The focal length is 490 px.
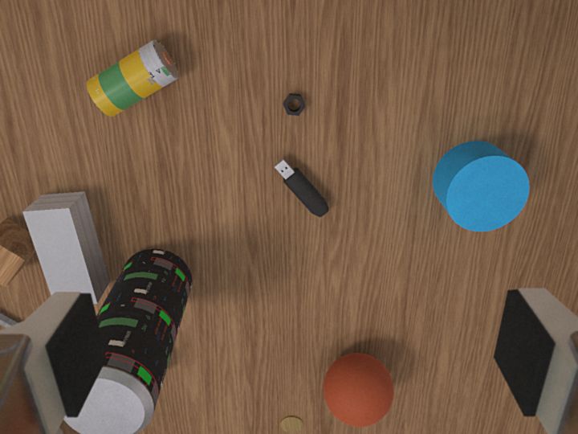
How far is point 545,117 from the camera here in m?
0.333

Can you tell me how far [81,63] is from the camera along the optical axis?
1.031 ft

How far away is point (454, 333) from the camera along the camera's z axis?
41.1 centimetres

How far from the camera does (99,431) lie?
0.269 m

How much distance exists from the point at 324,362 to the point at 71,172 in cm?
25.4

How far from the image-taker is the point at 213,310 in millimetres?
398

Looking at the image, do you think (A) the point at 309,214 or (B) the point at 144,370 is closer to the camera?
(B) the point at 144,370

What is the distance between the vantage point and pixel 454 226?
1.205 ft

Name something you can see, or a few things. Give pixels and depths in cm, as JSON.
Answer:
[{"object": "cylinder", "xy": [480, 186], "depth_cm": 31.8}, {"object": "ball", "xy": [358, 390], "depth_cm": 37.1}, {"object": "battery", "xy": [132, 79], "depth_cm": 29.3}, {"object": "nut", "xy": [294, 111], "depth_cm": 32.4}, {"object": "plug", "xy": [303, 188], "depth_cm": 33.9}, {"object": "can", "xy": [136, 342], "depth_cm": 27.7}]

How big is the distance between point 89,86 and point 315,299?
226mm

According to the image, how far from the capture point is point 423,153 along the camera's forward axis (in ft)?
1.124

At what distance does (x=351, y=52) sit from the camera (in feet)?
1.027

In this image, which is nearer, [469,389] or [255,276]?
[255,276]

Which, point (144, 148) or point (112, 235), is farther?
point (112, 235)

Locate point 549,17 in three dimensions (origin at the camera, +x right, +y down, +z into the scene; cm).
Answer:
(16.2, -12.4, 30.5)

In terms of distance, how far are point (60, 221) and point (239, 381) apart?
0.206 meters

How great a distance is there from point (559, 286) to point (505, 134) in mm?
141

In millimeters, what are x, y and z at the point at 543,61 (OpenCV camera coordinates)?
(165, -100, 317)
